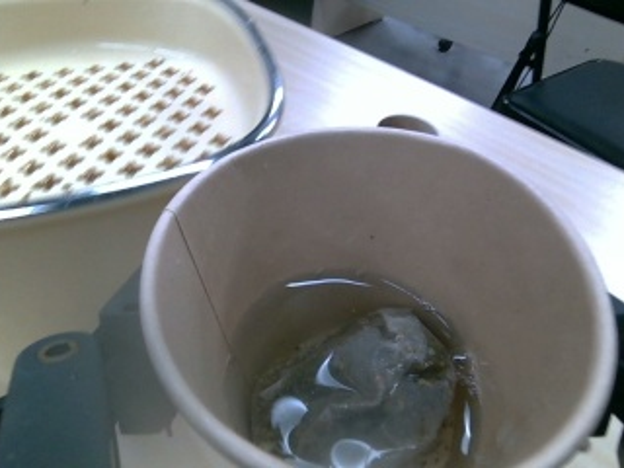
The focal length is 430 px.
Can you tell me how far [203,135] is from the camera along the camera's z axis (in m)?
0.156

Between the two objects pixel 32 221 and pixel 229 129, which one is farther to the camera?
pixel 229 129

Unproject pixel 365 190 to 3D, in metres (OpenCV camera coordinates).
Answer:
(0.014, -0.011, 0.109)

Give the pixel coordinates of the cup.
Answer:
(381, 293)

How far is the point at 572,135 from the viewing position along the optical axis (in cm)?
80.6

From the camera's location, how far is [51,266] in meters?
0.103

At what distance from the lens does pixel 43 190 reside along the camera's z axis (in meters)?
0.132

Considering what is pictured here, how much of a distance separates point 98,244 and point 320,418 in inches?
2.63

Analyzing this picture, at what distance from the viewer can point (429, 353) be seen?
0.310ft

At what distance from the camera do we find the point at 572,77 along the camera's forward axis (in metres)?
0.929

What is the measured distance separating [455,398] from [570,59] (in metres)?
1.458

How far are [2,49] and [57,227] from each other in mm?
135

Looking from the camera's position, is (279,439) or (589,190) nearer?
(279,439)

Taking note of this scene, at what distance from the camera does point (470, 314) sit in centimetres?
9.7

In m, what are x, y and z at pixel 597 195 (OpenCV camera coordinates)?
(0.204, -0.027, 0.304)

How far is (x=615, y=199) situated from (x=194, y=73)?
296 millimetres

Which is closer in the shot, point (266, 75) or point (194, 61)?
point (266, 75)

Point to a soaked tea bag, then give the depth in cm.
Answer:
(371,381), 9.1 cm

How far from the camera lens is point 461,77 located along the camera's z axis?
178.0 cm
